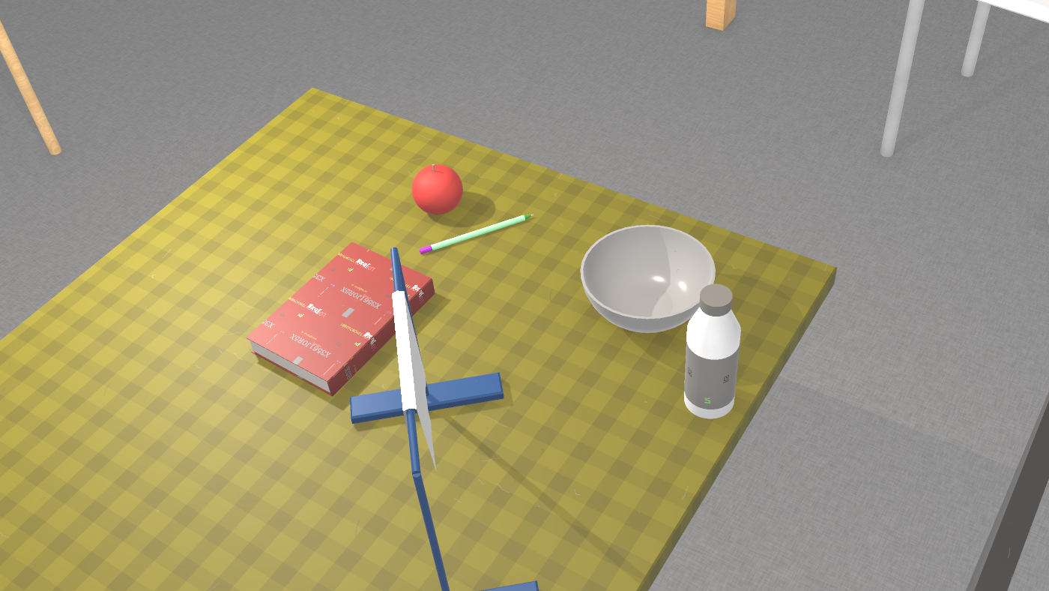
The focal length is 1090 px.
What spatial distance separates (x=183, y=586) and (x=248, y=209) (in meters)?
0.54

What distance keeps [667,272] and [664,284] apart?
15 millimetres

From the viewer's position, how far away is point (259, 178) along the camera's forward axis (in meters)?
1.44

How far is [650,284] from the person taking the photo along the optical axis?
48.96 inches

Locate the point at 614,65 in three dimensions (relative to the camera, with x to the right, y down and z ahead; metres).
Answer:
(0.228, -0.579, 2.763)

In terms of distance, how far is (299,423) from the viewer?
45.16 inches

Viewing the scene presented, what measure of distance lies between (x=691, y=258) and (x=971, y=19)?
194.2cm

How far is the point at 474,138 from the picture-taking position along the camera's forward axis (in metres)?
2.60

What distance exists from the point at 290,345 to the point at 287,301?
0.07 metres

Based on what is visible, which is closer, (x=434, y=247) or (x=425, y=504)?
(x=425, y=504)

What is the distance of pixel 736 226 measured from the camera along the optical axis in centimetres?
231.3

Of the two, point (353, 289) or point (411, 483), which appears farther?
point (353, 289)

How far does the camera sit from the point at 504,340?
1207 millimetres

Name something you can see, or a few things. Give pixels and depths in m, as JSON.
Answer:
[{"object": "bowl", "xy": [647, 277], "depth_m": 1.249}, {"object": "bottle", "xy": [712, 355], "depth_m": 1.041}]

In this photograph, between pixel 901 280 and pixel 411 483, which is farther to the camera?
pixel 901 280

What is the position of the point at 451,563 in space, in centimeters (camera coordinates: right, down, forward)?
(-6.8, 24.9, 101.6)

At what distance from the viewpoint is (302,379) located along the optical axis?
118.9 centimetres

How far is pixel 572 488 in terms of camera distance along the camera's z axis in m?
1.06
